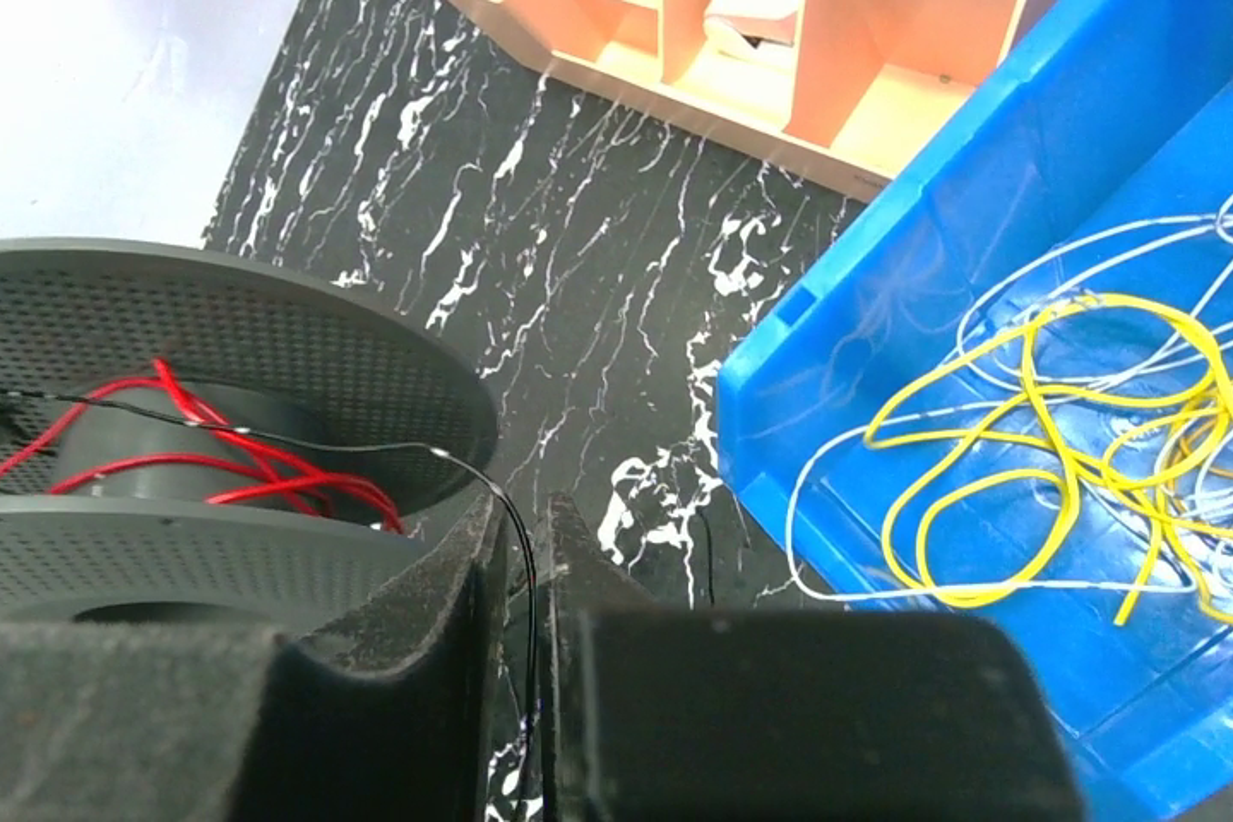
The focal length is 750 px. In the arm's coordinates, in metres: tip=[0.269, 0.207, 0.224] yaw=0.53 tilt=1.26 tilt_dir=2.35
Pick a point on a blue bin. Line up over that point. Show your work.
Blue bin: at (1120, 124)
Spot straight below the gripper: (787, 566)
Offset right in the picture ≈ 0.122 m
Offset up in the picture ≈ 0.134 m
Picture right, in the arm's axes = (cos(yaw), sin(yaw)) = (cos(0.53), sin(0.53)) = (0.863, 0.506)
Picture up, in the arm's axes = (-sin(yaw), cos(yaw)) = (-0.506, 0.863)
Move = offset right × picture right + offset up × picture up = 0.122 × (0.863, 0.506) + 0.134 × (-0.506, 0.863) = (0.037, 0.177) m
Target = tip + move = (0.269, 0.207) + (0.037, 0.177) = (0.306, 0.384) m
Length of the move = √(0.037² + 0.177²) = 0.181 m
Lined up already (within 0.02 m)? 0.181 ≥ 0.02, so no
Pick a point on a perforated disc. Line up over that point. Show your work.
Perforated disc: at (47, 315)
Spot straight below the gripper: (787, 566)
Offset right in the picture ≈ -0.106 m
Offset up in the picture ≈ 0.052 m
Picture right, in the arm's axes = (cos(yaw), sin(yaw)) = (cos(0.53), sin(0.53)) = (0.863, 0.506)
Picture up, in the arm's axes = (-sin(yaw), cos(yaw)) = (-0.506, 0.863)
Move = offset right × picture right + offset up × picture up = -0.106 × (0.863, 0.506) + 0.052 × (-0.506, 0.863) = (-0.118, -0.009) m
Target = tip + move = (0.269, 0.207) + (-0.118, -0.009) = (0.151, 0.198) m
Length of the move = √((-0.118)² + (-0.009)²) = 0.118 m
Lined up already (within 0.02 m)? 0.118 ≥ 0.02, so no
